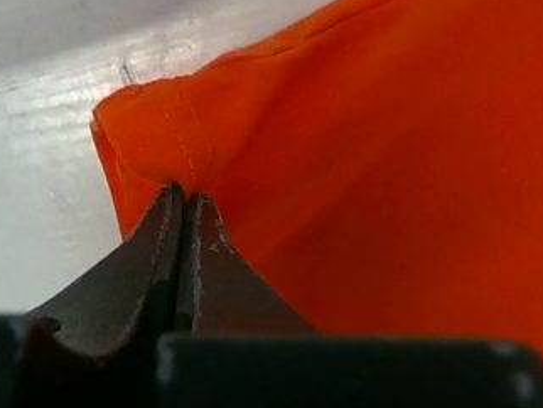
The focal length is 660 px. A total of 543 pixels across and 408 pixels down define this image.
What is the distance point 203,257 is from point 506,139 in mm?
119

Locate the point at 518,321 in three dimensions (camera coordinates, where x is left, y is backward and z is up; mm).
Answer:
(-70, -200, -33)

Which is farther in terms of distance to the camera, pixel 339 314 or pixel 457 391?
pixel 339 314

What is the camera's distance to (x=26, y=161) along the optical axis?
19.6 centimetres

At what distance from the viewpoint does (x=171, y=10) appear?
189 mm

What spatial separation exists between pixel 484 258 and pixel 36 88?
14.1 cm

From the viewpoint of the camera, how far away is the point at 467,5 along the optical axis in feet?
0.591

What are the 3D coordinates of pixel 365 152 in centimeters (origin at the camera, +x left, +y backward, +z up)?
(-2.6, -18.8, 1.5)

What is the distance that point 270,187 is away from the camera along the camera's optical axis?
18.5 centimetres

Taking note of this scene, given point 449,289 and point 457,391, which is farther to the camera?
point 449,289

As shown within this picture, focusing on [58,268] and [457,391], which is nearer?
[457,391]

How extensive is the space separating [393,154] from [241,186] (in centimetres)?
4.4

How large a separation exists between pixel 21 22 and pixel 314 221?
0.105 m

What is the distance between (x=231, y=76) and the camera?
17.7 centimetres

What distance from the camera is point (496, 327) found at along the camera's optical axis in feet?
0.654

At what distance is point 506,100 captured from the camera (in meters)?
0.188

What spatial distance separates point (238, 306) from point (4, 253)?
0.139 meters

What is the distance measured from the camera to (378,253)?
193 millimetres

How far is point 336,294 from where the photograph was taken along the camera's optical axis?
0.194m

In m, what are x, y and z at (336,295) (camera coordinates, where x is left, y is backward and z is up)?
(-0.018, -0.194, -0.026)

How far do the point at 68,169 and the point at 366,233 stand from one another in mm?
90
